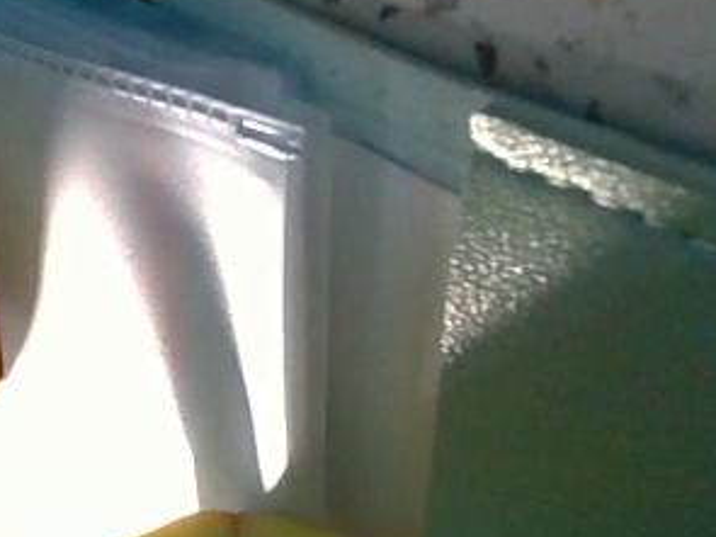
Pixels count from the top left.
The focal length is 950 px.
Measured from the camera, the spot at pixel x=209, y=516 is 0.088m away.
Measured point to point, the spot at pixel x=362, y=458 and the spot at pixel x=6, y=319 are 0.066m apart.
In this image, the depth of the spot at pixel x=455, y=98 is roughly 0.065m.
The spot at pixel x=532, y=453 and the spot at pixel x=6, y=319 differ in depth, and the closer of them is the spot at pixel x=532, y=453.
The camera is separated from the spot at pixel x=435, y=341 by 0.072m.
